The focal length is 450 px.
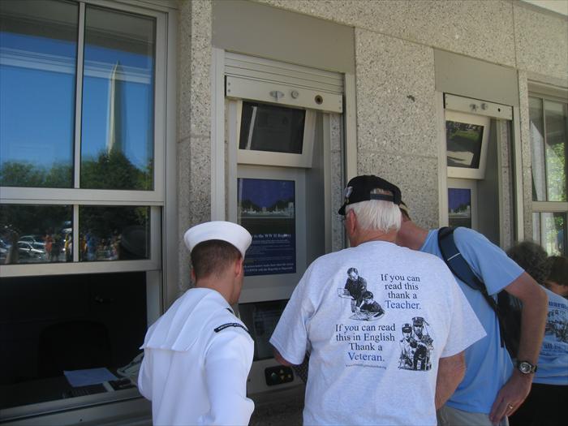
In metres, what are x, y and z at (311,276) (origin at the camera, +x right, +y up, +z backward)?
(0.11, -0.25, -1.74)

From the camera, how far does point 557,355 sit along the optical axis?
103 inches

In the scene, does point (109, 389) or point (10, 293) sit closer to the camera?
point (109, 389)

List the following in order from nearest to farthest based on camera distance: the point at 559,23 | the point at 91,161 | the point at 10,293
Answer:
1. the point at 91,161
2. the point at 559,23
3. the point at 10,293

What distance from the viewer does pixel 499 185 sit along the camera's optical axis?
3.95 metres

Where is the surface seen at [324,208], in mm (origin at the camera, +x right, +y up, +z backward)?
(274, 27, -3008)

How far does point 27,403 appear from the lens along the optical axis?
242 centimetres

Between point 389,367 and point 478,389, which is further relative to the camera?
point 478,389

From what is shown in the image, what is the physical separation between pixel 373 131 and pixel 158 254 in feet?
5.49

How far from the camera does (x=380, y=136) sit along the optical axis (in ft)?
10.5

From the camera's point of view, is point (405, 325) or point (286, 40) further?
point (286, 40)

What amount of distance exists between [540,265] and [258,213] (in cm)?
180

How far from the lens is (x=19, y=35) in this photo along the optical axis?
2469 mm

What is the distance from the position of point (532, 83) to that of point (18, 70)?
4.23 m

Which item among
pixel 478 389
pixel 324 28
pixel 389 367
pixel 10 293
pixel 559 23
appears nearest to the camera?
pixel 389 367

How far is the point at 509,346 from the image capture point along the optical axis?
2359mm

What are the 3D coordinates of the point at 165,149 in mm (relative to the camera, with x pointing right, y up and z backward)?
(-703, 377, -2680)

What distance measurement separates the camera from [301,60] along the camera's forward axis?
9.43ft

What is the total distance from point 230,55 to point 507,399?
2312mm

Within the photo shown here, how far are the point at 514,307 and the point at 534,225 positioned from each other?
91.7 inches

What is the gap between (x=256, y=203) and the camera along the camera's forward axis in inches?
116

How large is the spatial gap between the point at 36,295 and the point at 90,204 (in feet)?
14.2

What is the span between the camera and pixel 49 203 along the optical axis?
2354 mm
